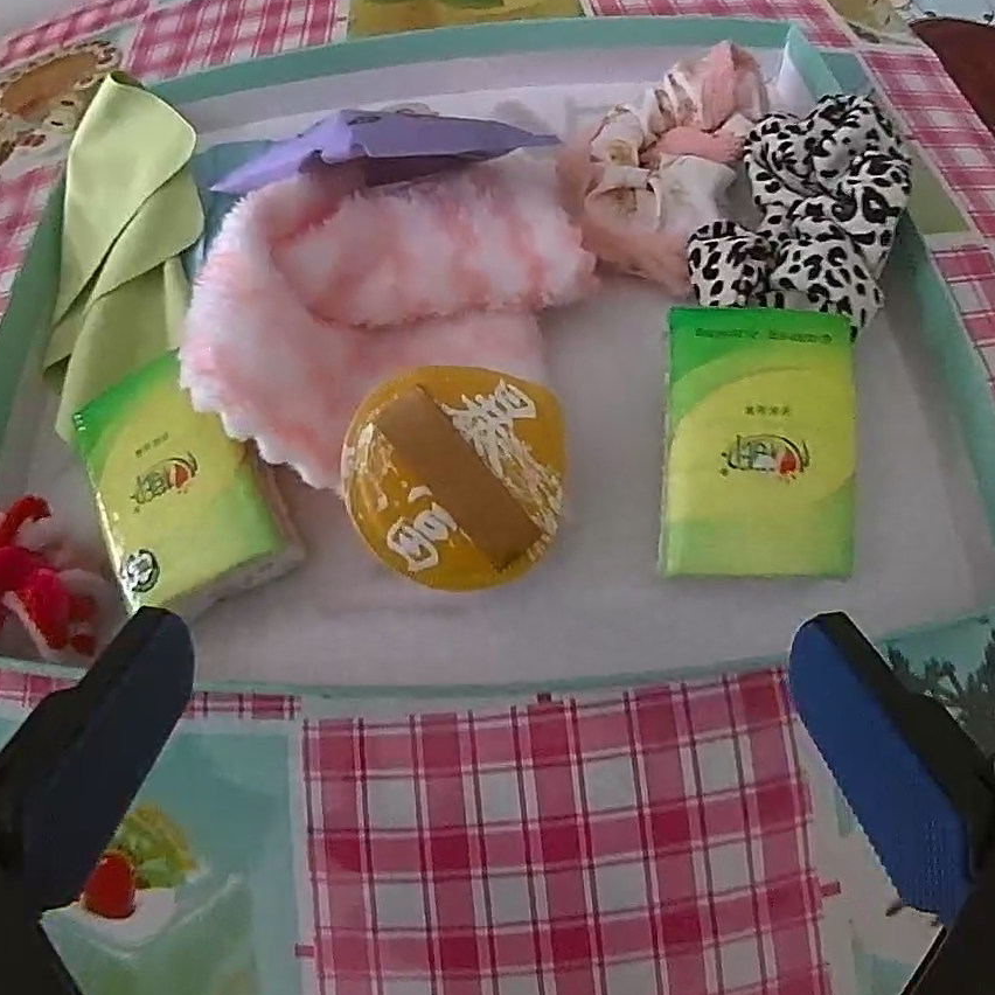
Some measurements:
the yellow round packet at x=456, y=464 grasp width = 5 centimeters
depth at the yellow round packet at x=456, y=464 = 15 centimeters
